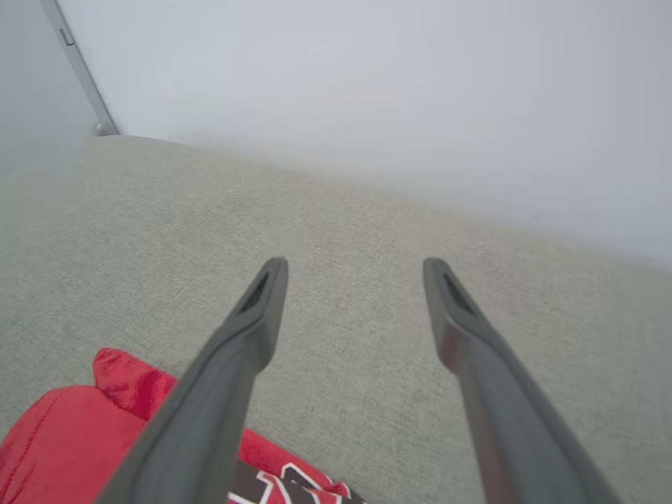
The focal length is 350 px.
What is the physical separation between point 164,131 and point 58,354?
2.350 ft

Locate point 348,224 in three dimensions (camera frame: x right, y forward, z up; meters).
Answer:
(0.014, 0.391, 0.032)

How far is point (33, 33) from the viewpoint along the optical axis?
72.1 cm

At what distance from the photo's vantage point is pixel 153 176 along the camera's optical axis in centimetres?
47.8

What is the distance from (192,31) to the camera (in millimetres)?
629

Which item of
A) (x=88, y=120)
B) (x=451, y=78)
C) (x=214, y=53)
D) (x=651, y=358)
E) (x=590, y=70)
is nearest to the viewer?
(x=651, y=358)

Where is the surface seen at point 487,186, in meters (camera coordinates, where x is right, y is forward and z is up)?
(0.246, 0.545, 0.107)

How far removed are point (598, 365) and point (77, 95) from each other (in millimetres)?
1132

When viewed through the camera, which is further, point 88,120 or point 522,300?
point 88,120

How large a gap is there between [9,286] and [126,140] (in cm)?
33.9

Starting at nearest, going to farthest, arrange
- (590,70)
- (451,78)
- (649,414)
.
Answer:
(649,414) < (590,70) < (451,78)

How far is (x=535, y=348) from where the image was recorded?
0.27 m

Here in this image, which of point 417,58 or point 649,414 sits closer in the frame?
point 649,414

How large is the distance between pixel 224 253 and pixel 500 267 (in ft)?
0.92

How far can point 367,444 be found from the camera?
0.22 meters

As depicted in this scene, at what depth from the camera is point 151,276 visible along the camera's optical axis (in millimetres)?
334

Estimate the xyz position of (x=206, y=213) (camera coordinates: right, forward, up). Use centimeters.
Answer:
(-15.1, 40.6, 4.5)

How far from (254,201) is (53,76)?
0.74 metres

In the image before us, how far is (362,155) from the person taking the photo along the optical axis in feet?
2.04

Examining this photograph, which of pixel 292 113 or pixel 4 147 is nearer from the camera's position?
pixel 292 113

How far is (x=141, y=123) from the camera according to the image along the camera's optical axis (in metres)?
0.88

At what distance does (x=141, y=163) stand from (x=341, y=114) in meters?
0.32

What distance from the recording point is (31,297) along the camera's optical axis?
1.047ft
